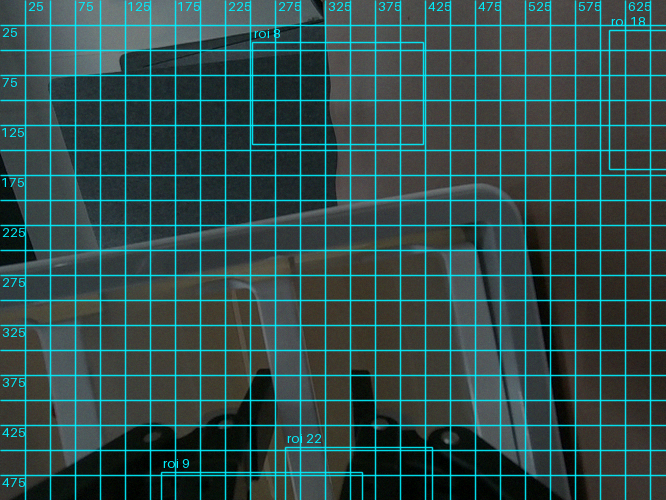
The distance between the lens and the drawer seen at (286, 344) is 13 cm.
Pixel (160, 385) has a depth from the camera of 15 cm.
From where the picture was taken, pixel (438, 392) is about 17 cm away.
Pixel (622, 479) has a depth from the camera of 12 cm.
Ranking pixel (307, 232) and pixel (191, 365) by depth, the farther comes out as pixel (191, 365).
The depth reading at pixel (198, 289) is 14 cm.
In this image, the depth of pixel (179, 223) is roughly 264 cm.
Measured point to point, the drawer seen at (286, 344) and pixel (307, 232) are 4 cm apart.
